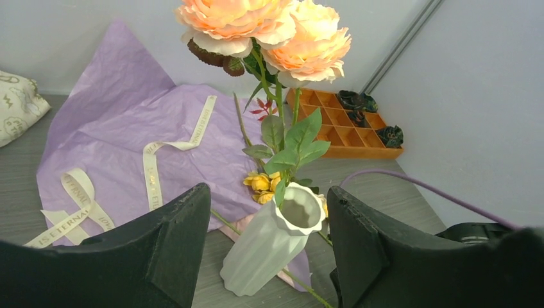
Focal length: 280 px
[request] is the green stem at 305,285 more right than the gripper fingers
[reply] Yes.
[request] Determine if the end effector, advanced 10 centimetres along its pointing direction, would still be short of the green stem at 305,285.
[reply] No.
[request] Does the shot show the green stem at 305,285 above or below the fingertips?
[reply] The green stem at 305,285 appears below the fingertips in the shot.
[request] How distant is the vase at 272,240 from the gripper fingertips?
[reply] My estimate: 20.9 centimetres.
